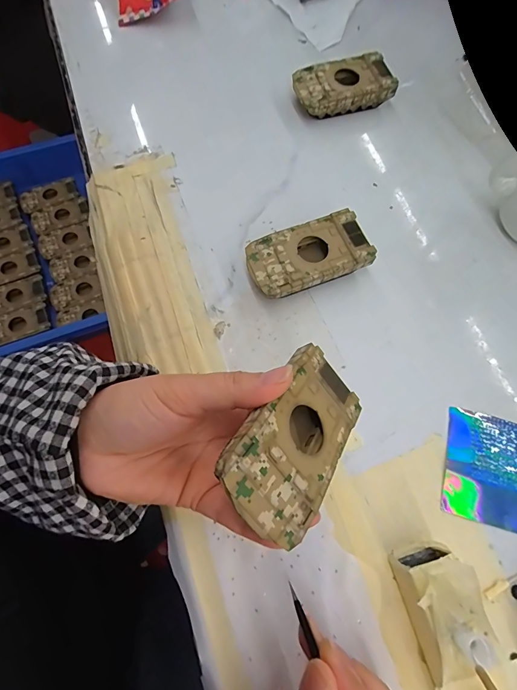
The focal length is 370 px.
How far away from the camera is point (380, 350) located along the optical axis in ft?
0.956

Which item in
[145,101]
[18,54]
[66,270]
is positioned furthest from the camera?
[18,54]

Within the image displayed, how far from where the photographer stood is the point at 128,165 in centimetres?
33.9

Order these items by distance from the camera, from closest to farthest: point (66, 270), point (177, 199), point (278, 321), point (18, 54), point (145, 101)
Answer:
point (278, 321) → point (177, 199) → point (145, 101) → point (66, 270) → point (18, 54)

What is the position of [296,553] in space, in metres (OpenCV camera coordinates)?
(0.025, 0.137, 0.241)

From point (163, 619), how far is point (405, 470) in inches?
11.87

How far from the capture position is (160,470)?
0.650 ft

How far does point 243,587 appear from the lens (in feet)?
0.760

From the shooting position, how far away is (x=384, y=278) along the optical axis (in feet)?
1.029

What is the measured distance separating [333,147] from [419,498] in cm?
31.9

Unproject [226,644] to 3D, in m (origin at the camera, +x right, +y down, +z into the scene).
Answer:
(-0.019, 0.182, 0.223)

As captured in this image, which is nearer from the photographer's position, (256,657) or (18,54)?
(256,657)

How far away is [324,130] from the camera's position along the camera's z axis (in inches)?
14.41

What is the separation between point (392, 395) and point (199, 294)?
0.564 ft

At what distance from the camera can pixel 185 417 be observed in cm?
17.8

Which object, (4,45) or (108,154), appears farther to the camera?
(4,45)

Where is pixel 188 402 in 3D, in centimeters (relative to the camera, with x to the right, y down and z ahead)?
(-3.4, 2.8, 17.5)

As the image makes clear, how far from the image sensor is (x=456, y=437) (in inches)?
10.62

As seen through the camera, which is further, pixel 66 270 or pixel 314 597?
pixel 66 270

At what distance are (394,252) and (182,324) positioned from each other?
0.637 feet

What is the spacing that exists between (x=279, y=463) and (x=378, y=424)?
13.6 centimetres

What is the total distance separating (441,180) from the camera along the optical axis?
35.0cm

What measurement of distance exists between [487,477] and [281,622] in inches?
6.72
